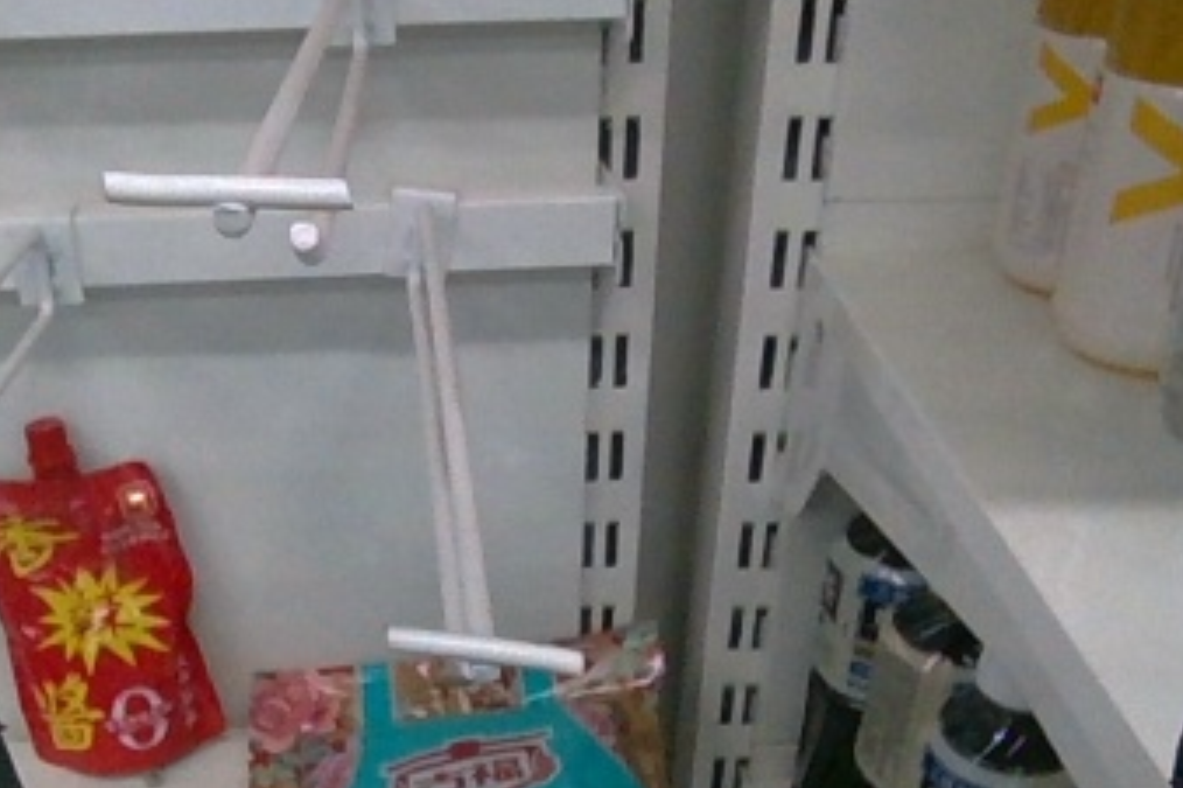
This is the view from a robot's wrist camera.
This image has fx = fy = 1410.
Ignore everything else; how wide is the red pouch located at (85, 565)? To fit around the red pouch located at (85, 565), the fingers should spread 8.8 centimeters.
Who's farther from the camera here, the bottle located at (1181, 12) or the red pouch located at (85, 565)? Of the bottle located at (1181, 12) and the red pouch located at (85, 565), the one farther from the camera is the red pouch.
